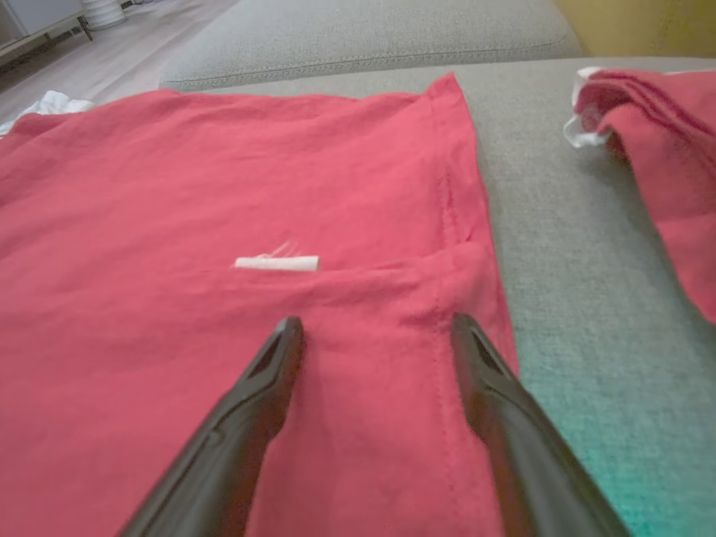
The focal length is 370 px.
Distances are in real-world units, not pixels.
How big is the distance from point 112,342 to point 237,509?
7.7cm

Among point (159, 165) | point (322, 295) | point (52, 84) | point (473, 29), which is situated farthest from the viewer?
point (52, 84)

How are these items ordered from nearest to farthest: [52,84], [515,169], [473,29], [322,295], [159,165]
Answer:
[322,295] < [515,169] < [159,165] < [473,29] < [52,84]

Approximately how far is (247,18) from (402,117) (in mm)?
456

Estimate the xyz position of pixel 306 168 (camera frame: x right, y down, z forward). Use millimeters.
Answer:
(-23, -44, 170)

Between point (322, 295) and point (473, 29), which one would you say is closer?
point (322, 295)

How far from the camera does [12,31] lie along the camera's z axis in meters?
2.00

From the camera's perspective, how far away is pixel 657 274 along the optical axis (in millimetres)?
111

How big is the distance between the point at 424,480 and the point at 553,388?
0.137 ft

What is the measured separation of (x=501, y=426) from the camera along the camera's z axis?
0.07 meters

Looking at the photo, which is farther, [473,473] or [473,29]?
[473,29]

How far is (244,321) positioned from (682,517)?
0.394ft

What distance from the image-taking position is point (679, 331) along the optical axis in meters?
0.10

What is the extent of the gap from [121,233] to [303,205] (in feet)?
0.25

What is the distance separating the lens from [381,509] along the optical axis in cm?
7.7

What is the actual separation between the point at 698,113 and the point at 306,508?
14.1 cm

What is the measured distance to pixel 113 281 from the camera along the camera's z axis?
13.5 centimetres

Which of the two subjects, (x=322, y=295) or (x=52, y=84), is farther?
(x=52, y=84)

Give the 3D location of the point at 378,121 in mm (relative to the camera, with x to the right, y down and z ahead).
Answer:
(10, -74, 191)

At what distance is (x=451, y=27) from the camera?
420 millimetres

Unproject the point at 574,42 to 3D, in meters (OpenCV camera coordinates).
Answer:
(0.246, -0.257, 0.421)

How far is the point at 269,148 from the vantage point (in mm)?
183

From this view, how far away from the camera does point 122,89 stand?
63.24 inches
